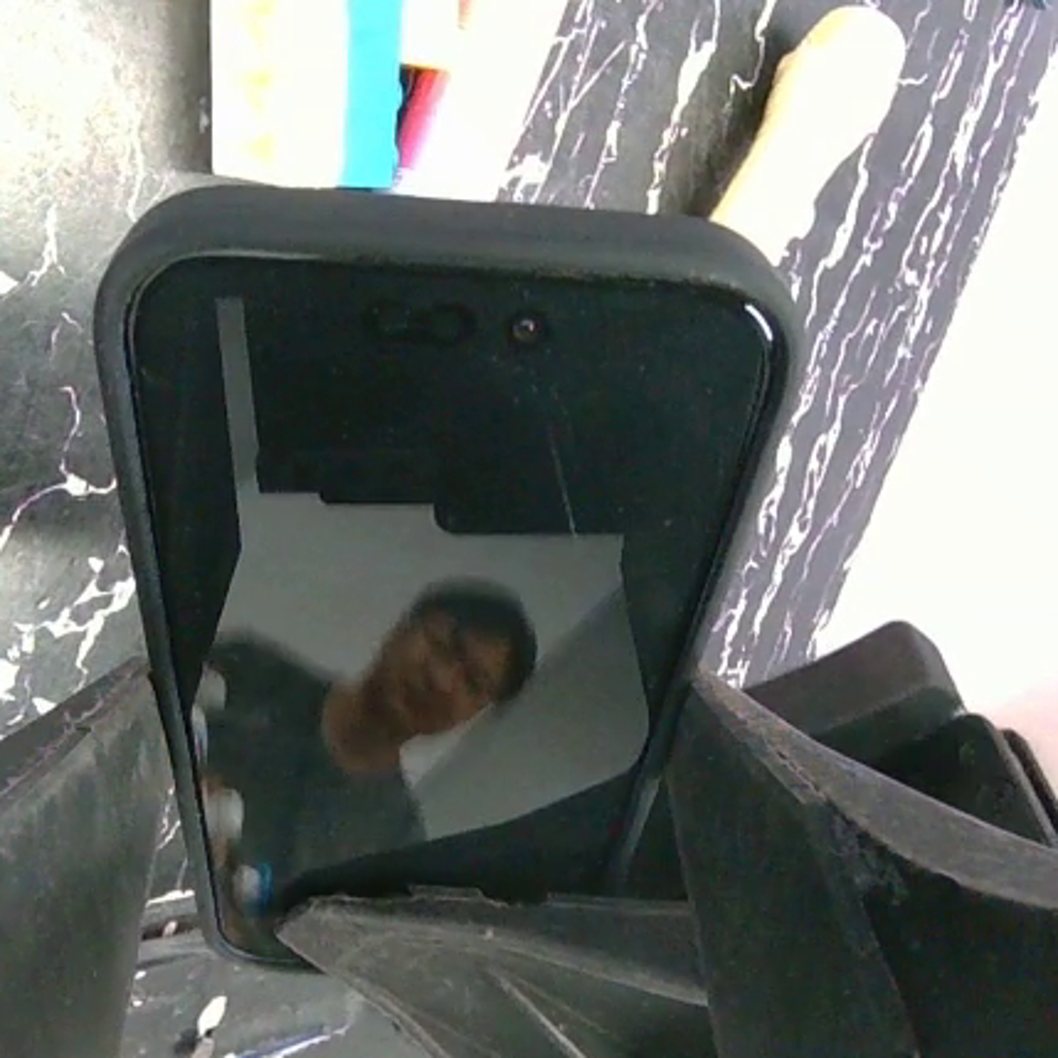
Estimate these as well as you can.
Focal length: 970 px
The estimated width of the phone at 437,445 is 7.7 centimetres.
